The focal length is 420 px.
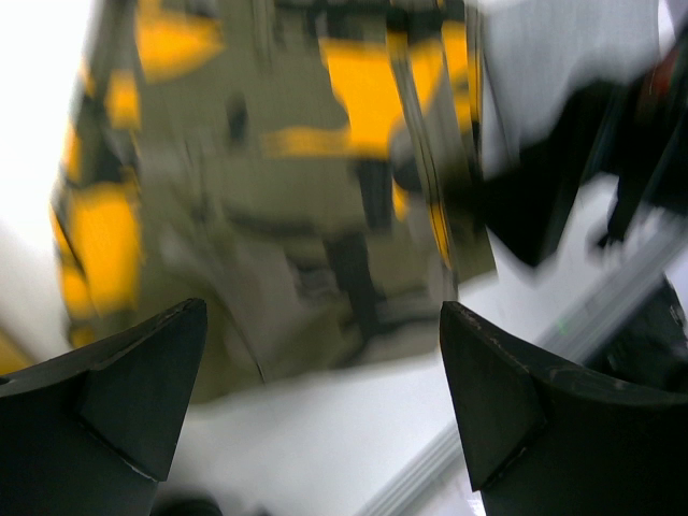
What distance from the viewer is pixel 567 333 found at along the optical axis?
419 mm

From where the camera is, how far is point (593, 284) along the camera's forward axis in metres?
0.422

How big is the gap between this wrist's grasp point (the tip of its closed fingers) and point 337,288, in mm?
134

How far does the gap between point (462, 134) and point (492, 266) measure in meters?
0.105

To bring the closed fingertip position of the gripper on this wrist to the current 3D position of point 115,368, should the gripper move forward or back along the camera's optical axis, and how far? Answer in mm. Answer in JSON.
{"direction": "back", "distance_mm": 58}

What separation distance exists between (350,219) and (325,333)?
7.9 centimetres

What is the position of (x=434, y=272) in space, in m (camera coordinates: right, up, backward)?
(0.073, -0.008, -0.310)

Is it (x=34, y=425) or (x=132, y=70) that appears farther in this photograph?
(x=132, y=70)

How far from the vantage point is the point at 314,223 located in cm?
27.2

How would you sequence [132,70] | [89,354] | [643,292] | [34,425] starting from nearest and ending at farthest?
[34,425] < [89,354] < [132,70] < [643,292]

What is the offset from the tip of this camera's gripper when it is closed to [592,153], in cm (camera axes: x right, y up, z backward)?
(11.5, 6.3, -2.9)

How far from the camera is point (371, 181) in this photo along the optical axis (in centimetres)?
28.1

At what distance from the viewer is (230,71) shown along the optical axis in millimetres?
237

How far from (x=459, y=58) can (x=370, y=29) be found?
0.075m

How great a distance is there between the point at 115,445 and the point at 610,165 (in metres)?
0.217

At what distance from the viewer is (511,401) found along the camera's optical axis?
0.087 metres

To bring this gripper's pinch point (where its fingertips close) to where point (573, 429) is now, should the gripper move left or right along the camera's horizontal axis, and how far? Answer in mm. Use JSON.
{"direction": "right", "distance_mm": 42}

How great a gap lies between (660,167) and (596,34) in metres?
0.241

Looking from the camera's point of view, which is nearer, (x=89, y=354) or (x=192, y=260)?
(x=89, y=354)

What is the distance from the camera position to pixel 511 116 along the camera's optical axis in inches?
13.37

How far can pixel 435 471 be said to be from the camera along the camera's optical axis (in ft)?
1.271

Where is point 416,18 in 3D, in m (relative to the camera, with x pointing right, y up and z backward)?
(0.055, 0.167, -0.287)

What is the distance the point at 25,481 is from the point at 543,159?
0.214m

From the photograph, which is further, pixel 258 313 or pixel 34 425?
pixel 258 313

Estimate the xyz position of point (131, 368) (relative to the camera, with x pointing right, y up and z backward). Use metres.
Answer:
(-0.048, -0.025, -0.098)

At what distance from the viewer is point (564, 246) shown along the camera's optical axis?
0.399m

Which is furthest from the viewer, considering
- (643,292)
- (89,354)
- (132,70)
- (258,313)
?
(643,292)
